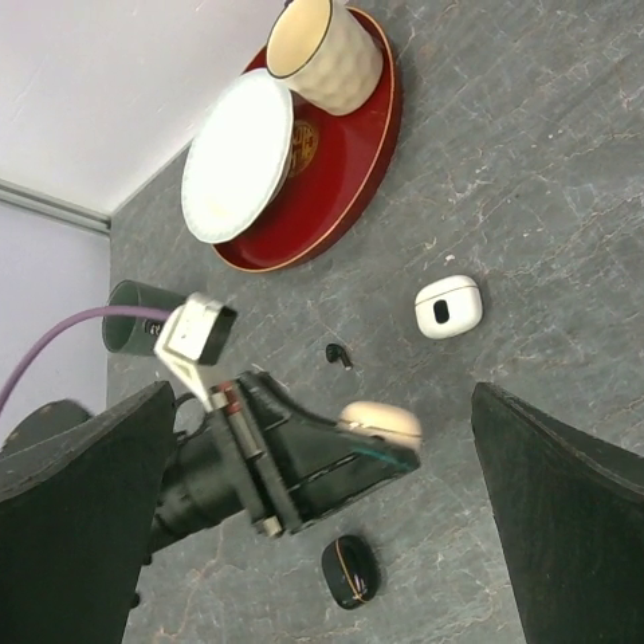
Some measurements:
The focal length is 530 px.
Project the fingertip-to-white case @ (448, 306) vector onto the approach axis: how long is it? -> 0.19 m
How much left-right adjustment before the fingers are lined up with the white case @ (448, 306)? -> Right: 0.09 m
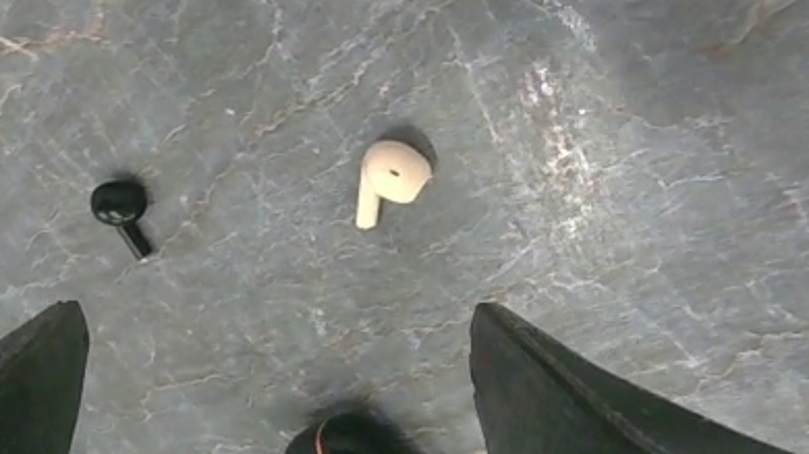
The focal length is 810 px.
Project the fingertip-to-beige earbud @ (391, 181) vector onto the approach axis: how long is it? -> 0.06 m
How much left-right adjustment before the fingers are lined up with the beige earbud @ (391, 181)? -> Right: 0.03 m
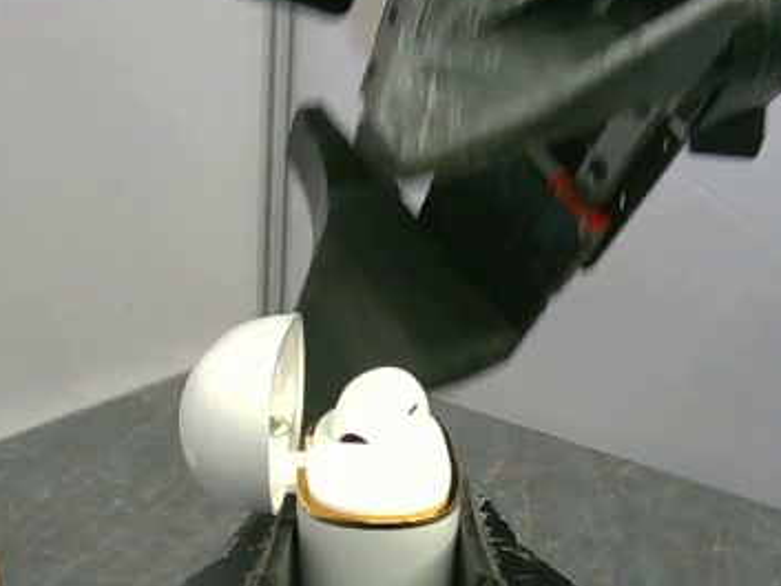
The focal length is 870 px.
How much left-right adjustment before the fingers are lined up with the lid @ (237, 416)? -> Left: 0.02 m
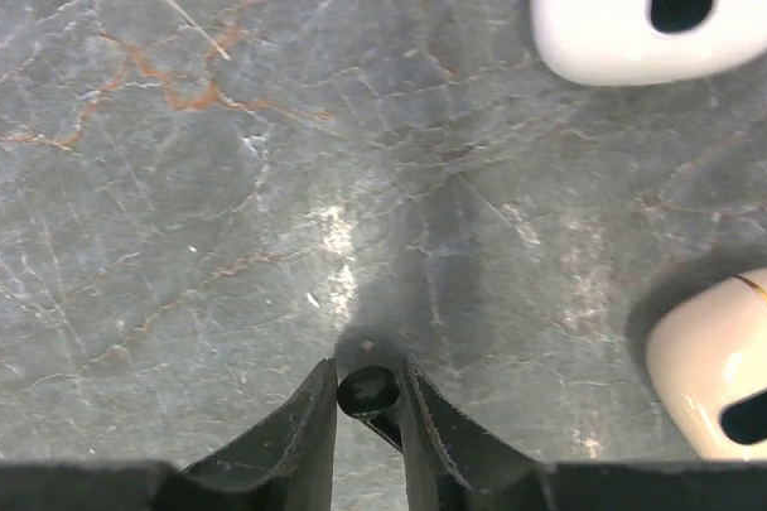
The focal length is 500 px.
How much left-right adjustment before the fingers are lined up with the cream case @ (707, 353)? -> Right: 0.08 m
